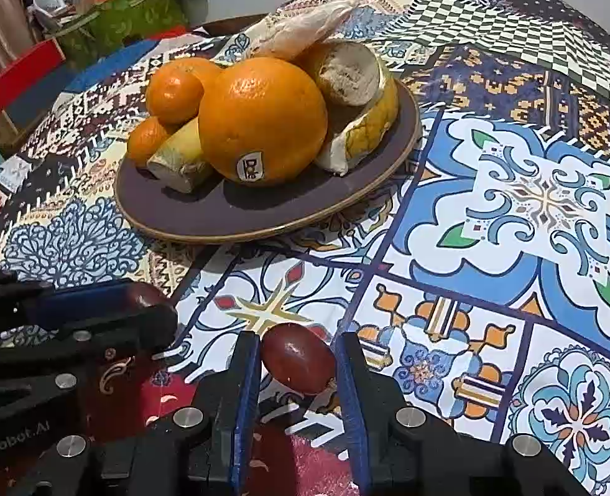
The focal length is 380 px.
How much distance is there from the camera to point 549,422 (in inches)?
4.08

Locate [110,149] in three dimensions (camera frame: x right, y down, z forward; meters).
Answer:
(-0.149, -0.077, 0.264)

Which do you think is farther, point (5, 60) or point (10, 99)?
point (5, 60)

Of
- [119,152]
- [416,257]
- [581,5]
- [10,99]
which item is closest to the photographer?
[416,257]

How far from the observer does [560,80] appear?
0.24 metres

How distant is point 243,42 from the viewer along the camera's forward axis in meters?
0.39

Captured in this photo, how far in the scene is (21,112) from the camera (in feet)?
2.70

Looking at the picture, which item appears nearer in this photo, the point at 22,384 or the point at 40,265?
the point at 22,384

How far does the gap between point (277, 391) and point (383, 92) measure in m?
0.16

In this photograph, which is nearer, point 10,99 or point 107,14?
point 10,99

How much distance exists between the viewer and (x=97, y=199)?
0.756 feet

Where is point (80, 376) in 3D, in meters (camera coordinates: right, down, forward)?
(-0.071, 0.041, 0.102)

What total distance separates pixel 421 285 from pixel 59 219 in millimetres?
240

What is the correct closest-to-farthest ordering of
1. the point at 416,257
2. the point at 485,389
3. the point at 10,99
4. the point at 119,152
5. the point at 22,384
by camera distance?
the point at 22,384 < the point at 485,389 < the point at 416,257 < the point at 119,152 < the point at 10,99

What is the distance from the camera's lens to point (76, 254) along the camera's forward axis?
20.7 centimetres

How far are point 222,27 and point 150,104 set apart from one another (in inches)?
32.77

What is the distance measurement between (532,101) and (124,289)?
265 millimetres

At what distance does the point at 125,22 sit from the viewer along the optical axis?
1201mm

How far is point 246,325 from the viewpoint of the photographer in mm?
153

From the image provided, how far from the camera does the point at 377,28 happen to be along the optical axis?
1.196ft

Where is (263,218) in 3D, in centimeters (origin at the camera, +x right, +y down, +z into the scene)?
(-2.0, -1.4, 18.5)

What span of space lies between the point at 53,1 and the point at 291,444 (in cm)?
199.5

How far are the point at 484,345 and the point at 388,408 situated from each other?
0.203ft
